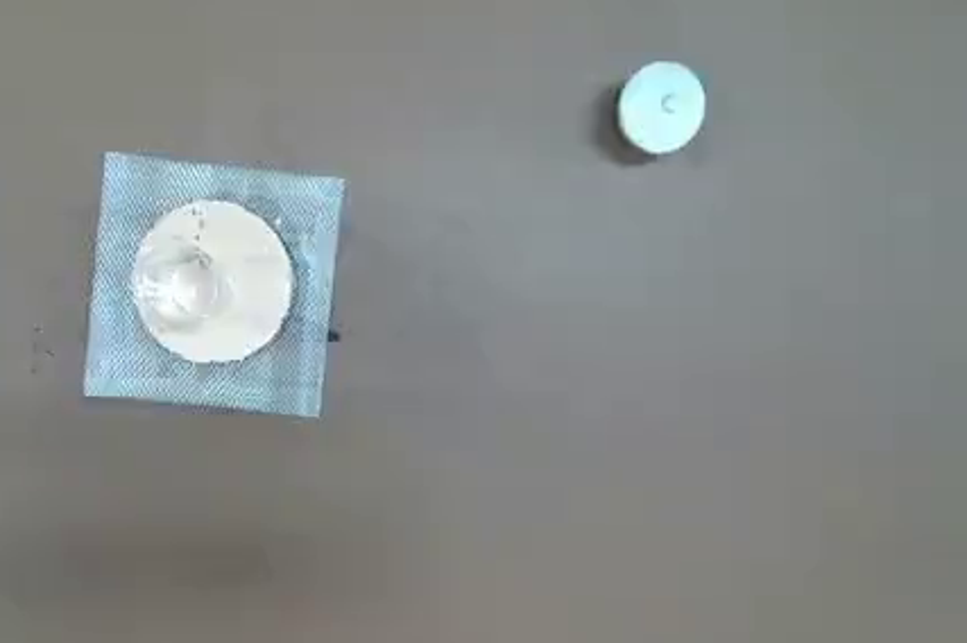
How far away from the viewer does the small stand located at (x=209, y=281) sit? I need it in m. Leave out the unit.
0.454
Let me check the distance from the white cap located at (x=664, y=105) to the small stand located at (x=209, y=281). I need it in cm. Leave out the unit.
29.5
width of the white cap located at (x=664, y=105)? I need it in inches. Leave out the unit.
2.0
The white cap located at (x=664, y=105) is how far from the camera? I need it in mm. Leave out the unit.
522
